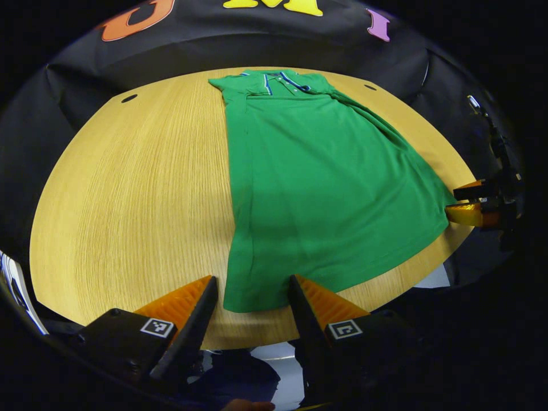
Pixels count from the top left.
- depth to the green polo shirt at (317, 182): 0.19 metres.
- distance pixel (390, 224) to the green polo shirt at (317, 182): 0.10 metres.
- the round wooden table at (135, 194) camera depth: 0.17 metres.
